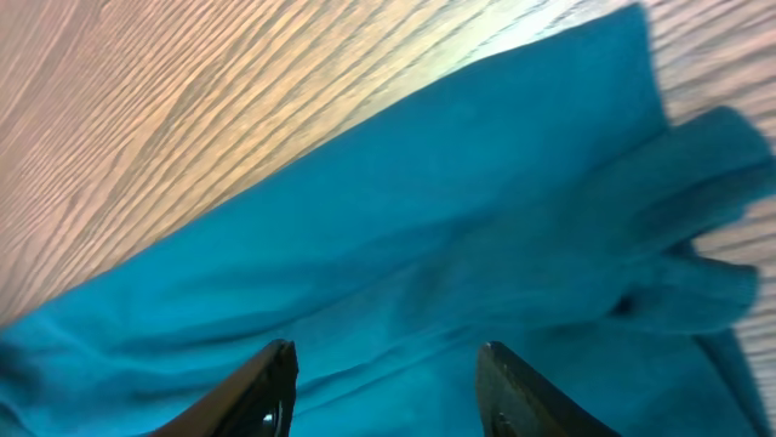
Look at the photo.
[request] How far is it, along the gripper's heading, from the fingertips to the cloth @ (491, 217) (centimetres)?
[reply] 8.5 centimetres.
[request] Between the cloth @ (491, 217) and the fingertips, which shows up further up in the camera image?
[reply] The cloth @ (491, 217) is further up in the camera image.
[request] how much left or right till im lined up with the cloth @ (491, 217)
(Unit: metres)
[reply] Just about 0.046 metres to the right.
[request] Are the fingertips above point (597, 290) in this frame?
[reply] No.
